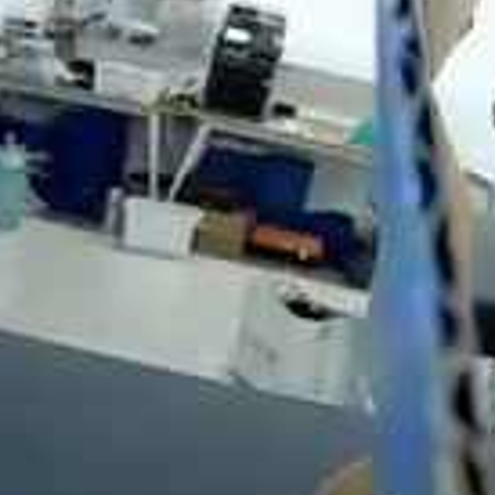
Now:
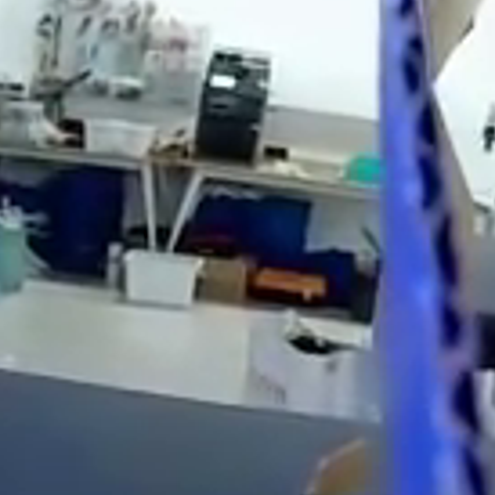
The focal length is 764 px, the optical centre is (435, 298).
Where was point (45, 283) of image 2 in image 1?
[42, 222]
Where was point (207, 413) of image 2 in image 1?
[207, 396]
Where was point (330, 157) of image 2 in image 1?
[337, 118]
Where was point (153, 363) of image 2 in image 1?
[145, 314]
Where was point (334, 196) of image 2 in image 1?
[337, 158]
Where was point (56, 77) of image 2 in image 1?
[69, 17]
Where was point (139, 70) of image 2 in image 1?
[153, 16]
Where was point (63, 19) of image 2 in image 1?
out of view
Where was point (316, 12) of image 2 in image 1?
out of view
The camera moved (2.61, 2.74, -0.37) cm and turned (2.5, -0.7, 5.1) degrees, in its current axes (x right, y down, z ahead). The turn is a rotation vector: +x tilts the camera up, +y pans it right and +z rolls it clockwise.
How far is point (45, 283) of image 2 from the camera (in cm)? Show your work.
Match in image 1: (42, 222)
Lens distortion: too large to triangulate
Depth by eye ≈ 383.5 cm
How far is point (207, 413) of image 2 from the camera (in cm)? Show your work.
Match in image 1: (207, 396)
Lens distortion: too large to triangulate
Depth by eye ≈ 65.4 cm
